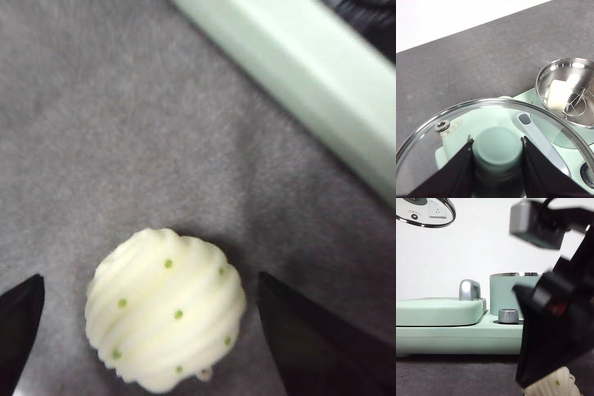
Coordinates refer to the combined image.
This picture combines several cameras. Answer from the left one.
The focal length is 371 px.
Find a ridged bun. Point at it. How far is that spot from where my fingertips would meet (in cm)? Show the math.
Where the fingertips would meet: pixel (153, 286), depth: about 12.3 cm
Ridged bun: pixel (164, 309), depth: about 11.6 cm
Forward = object depth - fingertip depth = 11.6 - 12.3 = -0.7 cm
Right of the fingertips: about 0.4 cm
Down from the fingertips: about 0.6 cm
Total distance = sqrt(forward^2 + right^2 + down^2) = sqrt((-0.7)^2 + 0.4^2 + 0.6^2) = 1.0 cm
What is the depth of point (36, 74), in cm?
17.4
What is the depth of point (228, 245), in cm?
15.3
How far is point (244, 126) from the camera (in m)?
0.163
